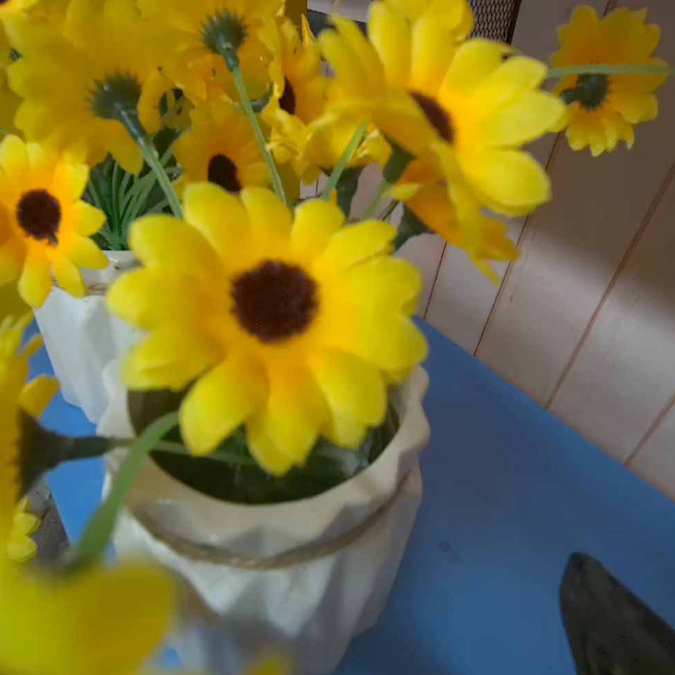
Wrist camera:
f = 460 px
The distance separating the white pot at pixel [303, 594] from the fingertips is 1.4 cm.
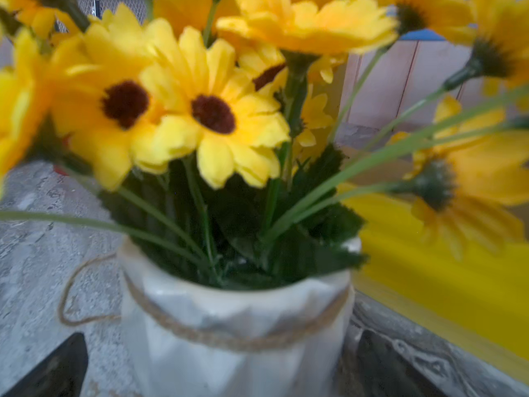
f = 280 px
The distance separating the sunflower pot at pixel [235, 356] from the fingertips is 2.4 cm.
